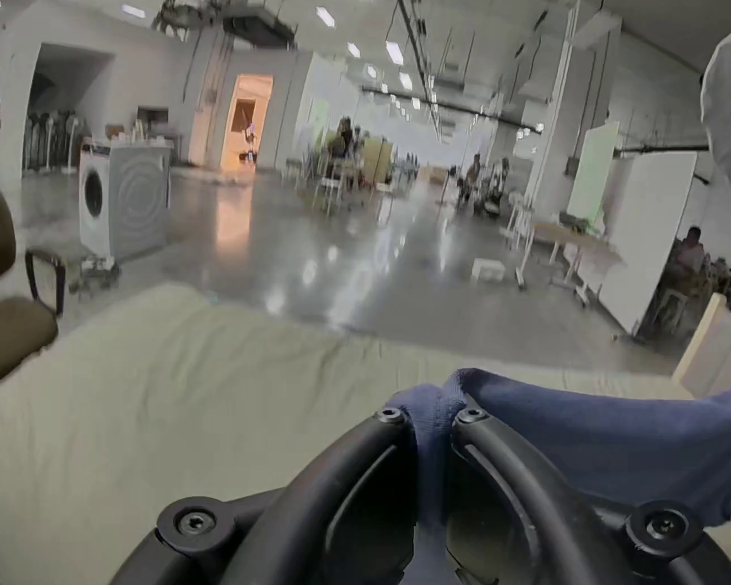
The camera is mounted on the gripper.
depth check: point (x=435, y=117) beyond point (x=631, y=227)?
Answer: Yes.
How far from point (x=186, y=95) is point (x=194, y=67)? (in feet) Digits only.
Answer: 2.2
closer one? point (x=186, y=95) / point (x=393, y=383)
Answer: point (x=393, y=383)
Depth reading at point (x=194, y=67)? (in feet) Digits only.
Answer: 18.0
Which is further into the scene, point (x=495, y=175) or point (x=589, y=325)?
Answer: point (x=495, y=175)
Find the real distance, not the image one, between point (x=393, y=383) and point (x=435, y=117). (in feet) Digits only.
Answer: 24.2
